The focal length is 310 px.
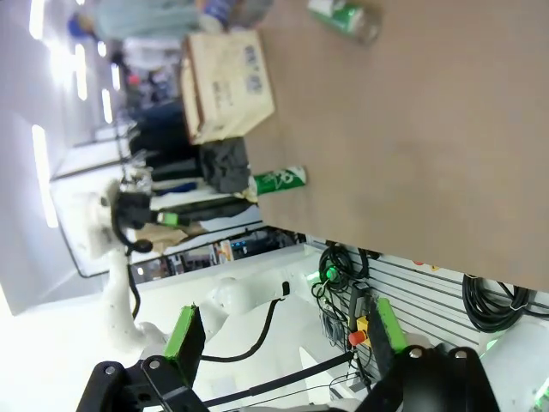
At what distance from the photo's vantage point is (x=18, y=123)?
6.548 ft

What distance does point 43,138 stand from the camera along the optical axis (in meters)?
2.155

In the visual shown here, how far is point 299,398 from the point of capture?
1785 millimetres

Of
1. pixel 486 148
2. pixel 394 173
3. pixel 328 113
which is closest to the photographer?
pixel 486 148

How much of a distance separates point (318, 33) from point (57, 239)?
8.011ft

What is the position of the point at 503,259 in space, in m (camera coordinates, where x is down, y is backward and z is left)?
(0.059, -0.290, -0.267)

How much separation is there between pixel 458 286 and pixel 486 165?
0.334 m

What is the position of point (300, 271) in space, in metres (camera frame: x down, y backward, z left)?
(0.212, -1.031, -0.091)

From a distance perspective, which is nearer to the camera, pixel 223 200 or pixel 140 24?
pixel 140 24

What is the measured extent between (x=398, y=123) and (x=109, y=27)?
64.66 inches

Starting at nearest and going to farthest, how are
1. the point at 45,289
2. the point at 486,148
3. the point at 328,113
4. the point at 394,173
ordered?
the point at 486,148, the point at 394,173, the point at 328,113, the point at 45,289

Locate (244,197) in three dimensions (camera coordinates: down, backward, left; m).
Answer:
(-0.065, -1.914, 0.176)

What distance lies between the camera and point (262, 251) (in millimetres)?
2843

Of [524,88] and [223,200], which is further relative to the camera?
[223,200]

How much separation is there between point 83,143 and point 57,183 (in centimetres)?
61.7

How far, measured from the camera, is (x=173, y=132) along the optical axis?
1800mm

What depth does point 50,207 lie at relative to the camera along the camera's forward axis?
6.820 feet

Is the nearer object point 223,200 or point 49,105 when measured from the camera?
point 223,200

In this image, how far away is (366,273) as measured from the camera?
2.721 ft

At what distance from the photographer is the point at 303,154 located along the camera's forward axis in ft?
2.412

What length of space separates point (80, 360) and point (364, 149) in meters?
1.861

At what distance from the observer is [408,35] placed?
340mm

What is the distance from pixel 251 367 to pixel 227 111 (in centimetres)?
159.5
